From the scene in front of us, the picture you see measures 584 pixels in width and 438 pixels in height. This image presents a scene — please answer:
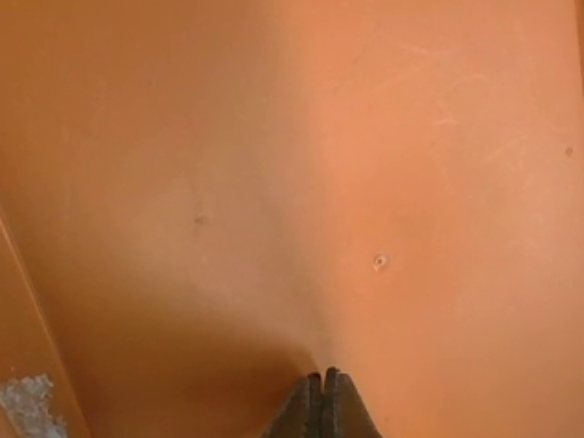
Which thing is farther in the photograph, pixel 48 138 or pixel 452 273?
pixel 452 273

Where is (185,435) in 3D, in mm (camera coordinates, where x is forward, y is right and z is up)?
(137, -21, -42)

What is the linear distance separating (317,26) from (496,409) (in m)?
0.103

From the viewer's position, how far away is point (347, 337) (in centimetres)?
15.2

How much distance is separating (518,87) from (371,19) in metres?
0.041

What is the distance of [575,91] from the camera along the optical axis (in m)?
0.169

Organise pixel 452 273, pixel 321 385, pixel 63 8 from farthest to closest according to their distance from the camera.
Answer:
1. pixel 452 273
2. pixel 321 385
3. pixel 63 8

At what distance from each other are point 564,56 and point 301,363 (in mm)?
92

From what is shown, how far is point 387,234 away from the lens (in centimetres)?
15.3

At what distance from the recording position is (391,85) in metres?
0.147

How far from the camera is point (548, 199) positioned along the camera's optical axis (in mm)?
171

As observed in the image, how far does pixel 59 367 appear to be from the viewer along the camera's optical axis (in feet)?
0.399

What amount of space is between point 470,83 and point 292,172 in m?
0.046

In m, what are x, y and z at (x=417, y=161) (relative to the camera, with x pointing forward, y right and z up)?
(0.153, 0.027, 0.012)

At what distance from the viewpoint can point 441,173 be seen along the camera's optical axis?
15.7cm

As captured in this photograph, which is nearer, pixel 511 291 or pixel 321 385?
pixel 321 385

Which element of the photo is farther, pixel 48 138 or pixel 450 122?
pixel 450 122

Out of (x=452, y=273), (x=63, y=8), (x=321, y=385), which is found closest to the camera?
(x=63, y=8)

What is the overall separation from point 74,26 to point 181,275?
0.147ft

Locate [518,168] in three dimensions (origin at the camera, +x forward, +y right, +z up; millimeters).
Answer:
(166, 52, 12)

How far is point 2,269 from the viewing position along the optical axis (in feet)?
0.379

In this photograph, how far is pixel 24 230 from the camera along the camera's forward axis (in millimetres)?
119

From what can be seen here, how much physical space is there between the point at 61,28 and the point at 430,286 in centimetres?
9.1
